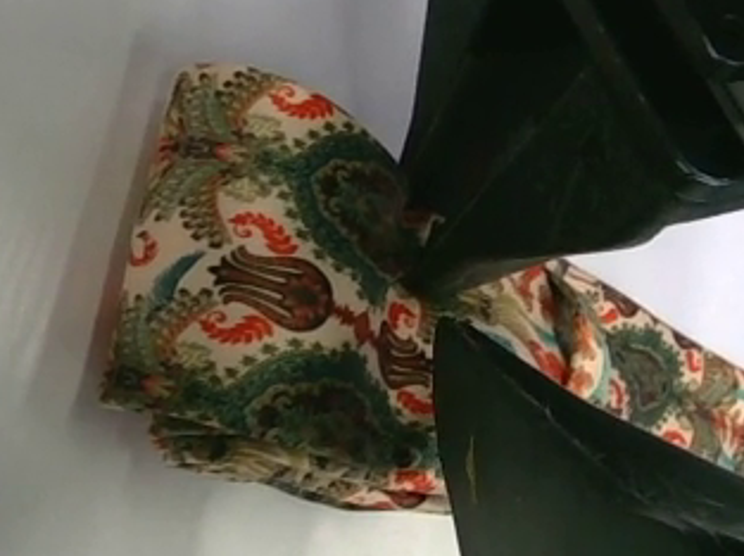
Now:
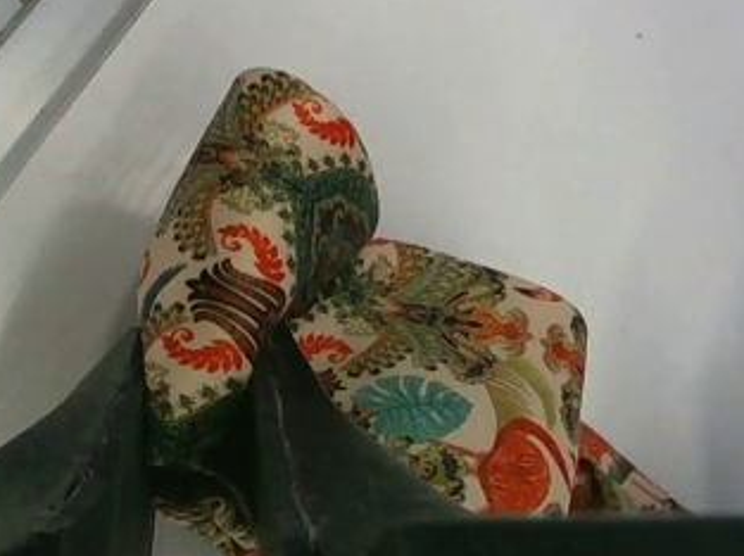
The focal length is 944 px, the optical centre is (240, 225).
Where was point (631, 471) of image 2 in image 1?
hidden
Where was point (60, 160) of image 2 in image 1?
out of view
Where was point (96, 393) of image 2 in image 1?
on the gripper
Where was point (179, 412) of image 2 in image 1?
on the gripper
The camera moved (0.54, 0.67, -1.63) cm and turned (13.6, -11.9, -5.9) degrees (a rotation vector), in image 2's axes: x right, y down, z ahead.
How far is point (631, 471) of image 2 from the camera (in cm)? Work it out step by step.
Same point in image 1: hidden, so can't triangulate
Depth by eye: about 21.6 cm
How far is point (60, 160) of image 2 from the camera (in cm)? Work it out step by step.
Same point in image 1: out of view, so can't triangulate
Depth by eye: about 17.7 cm
